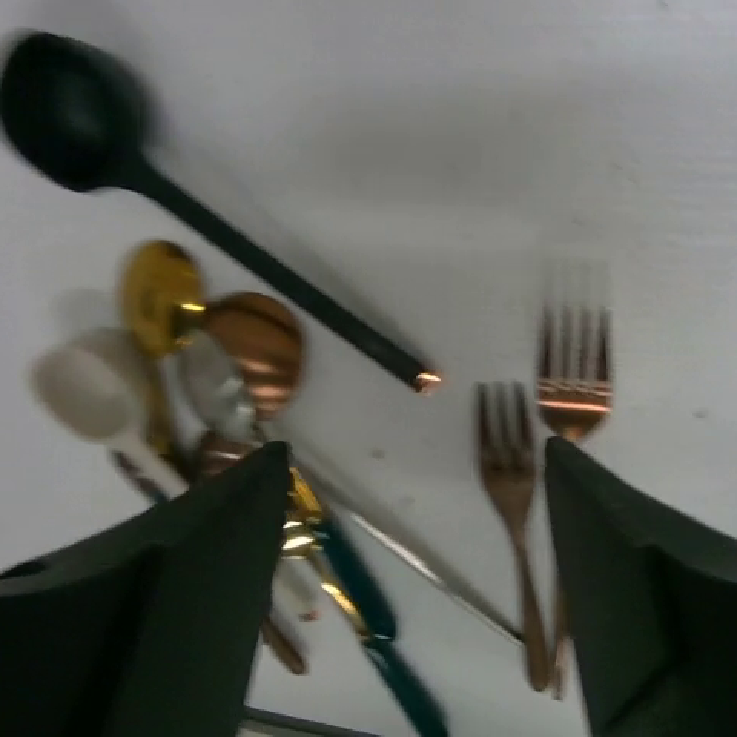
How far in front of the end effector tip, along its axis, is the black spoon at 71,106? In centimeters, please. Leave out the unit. 11.2
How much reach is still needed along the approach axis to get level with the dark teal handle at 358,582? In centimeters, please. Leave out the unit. 2.9
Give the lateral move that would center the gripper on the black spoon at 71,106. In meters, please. left 0.114
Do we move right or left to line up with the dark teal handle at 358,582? left
